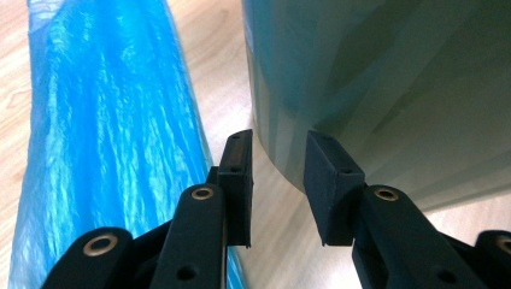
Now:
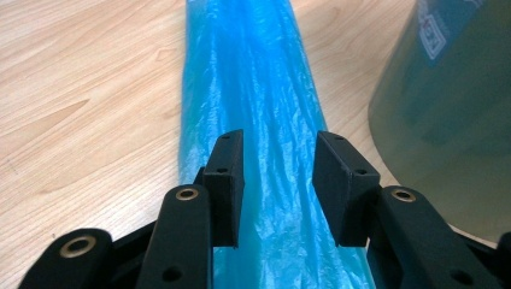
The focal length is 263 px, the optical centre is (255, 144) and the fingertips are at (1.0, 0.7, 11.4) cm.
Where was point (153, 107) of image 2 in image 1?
[2, 168]
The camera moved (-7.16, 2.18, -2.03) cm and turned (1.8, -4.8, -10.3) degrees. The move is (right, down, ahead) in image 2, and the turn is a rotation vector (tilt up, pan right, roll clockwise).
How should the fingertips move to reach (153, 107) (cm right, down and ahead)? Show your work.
Same point in image 1: (2, 168)
Lens distortion: small
Corrected for the turn = (2, 168) rotated by (-1.8, 4.8, 10.3) degrees = (40, 134)
Parallax in x = 40 - 153 = -113 px
Pixels from centre = 40 - 255 = -215 px
Depth = (focal length * move right - pixels from centre * move ahead) / parallax = (263 * (-7.16) - (-215) * (-2.03)) / (-113) = (-1883.08 - 436.45) / (-113) = -2319.53 / (-113) = 20.5 cm
Right of the camera = (x - centre x) * depth / focal length = (153 - 255) * 20.5 / 263 = -8.0 cm
Down from the camera = (y - centre y) * depth / focal length = (107 - 144) * 20.5 / 263 = -2.9 cm
Offset = (right, down, depth) - fingertips = (-8.0, -2.9, 20.5) - (1.0, 0.7, 11.4) = (-9.0, -3.6, 9.1) cm
Would closing now pinch that exact spot? no
